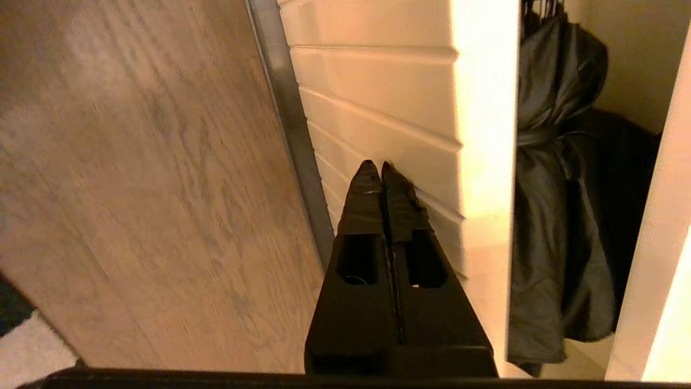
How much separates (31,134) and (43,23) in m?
0.11

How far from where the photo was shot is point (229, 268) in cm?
53.4

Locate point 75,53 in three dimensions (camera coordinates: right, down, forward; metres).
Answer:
(-0.276, -0.143, 0.348)

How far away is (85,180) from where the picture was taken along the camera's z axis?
40.4cm

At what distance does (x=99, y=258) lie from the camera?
0.44 m

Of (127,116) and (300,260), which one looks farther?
(300,260)

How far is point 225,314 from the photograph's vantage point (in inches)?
21.91

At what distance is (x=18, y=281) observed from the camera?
0.41 meters

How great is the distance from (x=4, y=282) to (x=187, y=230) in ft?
0.67

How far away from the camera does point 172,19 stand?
37.0 centimetres

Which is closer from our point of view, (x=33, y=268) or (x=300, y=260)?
(x=33, y=268)

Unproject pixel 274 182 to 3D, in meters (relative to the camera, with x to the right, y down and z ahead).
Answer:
(-0.109, -0.019, 0.516)

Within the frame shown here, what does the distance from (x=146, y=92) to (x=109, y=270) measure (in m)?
0.24

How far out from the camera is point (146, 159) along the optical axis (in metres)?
0.42

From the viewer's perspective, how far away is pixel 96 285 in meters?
0.46

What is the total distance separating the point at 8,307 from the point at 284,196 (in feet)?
1.18

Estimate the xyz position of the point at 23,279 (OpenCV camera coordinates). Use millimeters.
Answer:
(-392, 100, 414)

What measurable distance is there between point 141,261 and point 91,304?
0.09 meters

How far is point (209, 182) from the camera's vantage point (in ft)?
1.56

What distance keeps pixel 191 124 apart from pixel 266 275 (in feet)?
0.87
